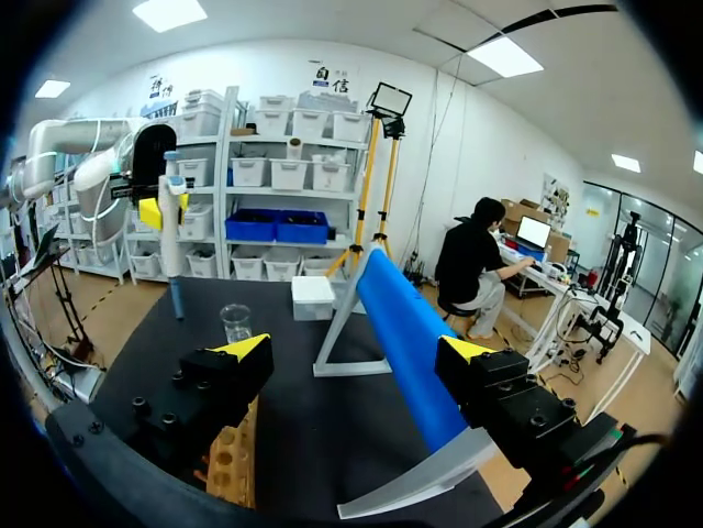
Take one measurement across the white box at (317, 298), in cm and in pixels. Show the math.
Real size: about 10.4 cm
Edge pixels: (292, 298), (334, 298)
Size in the image = 334 - 292 = 42 px
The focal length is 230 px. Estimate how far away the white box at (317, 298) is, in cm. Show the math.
Distance from the camera = focal length * real size / size in the image = 230 * 10.4 / 42 = 57.0 cm
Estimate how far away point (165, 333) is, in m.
0.396
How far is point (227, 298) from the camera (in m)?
0.601
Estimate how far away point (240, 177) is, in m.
1.592
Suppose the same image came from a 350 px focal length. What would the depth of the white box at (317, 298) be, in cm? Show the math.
Distance from the camera = focal length * real size / size in the image = 350 * 10.4 / 42 = 86.7 cm
